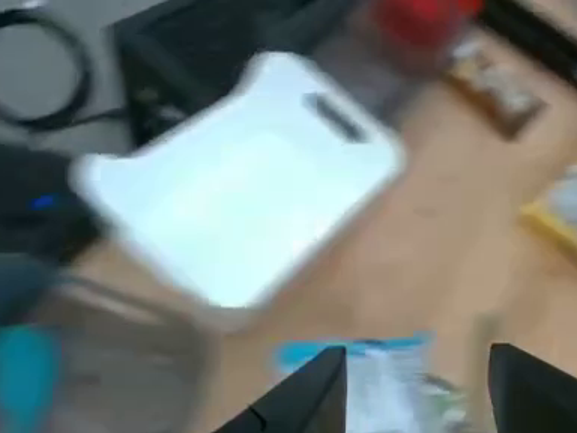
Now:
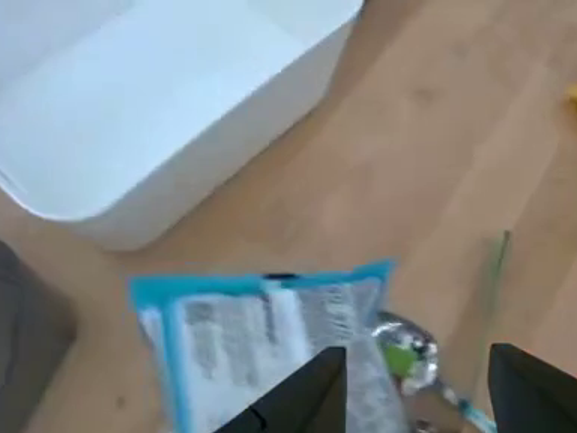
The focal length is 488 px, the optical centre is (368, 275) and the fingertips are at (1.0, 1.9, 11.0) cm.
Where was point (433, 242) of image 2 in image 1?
[445, 319]
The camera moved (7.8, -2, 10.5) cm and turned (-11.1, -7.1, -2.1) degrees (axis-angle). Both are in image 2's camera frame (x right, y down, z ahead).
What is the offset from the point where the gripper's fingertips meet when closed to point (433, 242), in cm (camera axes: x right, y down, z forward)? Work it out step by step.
Same point in image 1: (445, 319)
Lens distortion: small
Corrected for the turn = (445, 319) rotated by (11.1, 7.1, 2.1) degrees = (509, 228)
Disparity in x = 509 - 433 = 76 px
Pixels from centre = 509 - 368 = 141 px
Depth = (focal length × move right - pixels from centre × move ahead) / disparity = (488 × 7.8 - 141 × 10.5) / 76 = (3806.4 - 1480.5) / 76 = 2325.9 / 76 = 30.6 cm
Right of the camera = (x - centre x) × depth / focal length = (433 - 368) × 30.6 / 488 = 4.1 cm
Down from the camera = (y - centre y) × depth / focal length = (242 - 275) × 30.6 / 488 = -2.1 cm
Offset = (right, down, depth) - fingertips = (4.1, -2.1, 30.6) - (1.0, 1.9, 11.0) = (3.1, -4.0, 19.6) cm
Between the fingers? no
